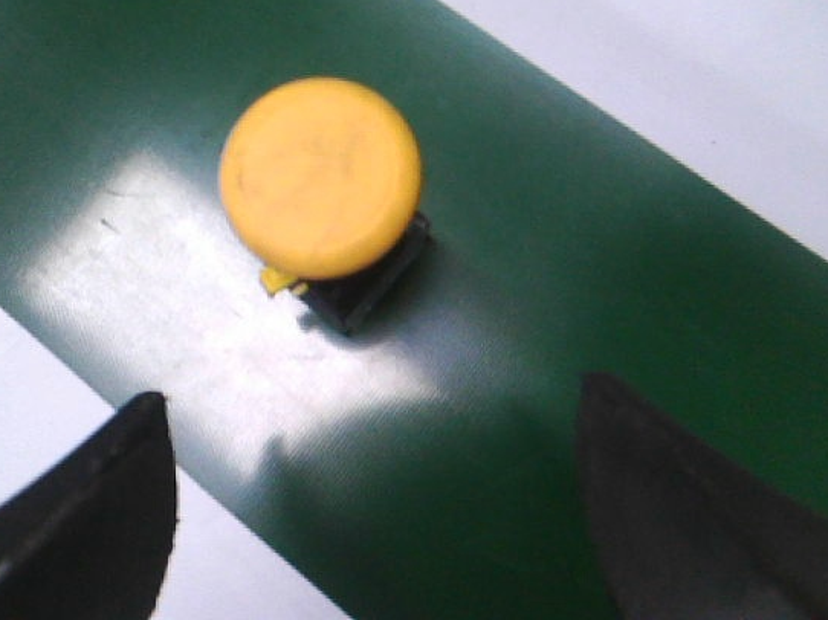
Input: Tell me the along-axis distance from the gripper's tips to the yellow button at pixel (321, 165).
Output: Approx. 3 centimetres
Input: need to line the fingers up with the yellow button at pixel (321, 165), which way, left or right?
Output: Left
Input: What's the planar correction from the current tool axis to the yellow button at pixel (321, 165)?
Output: 1 centimetre to the left / 4 centimetres up
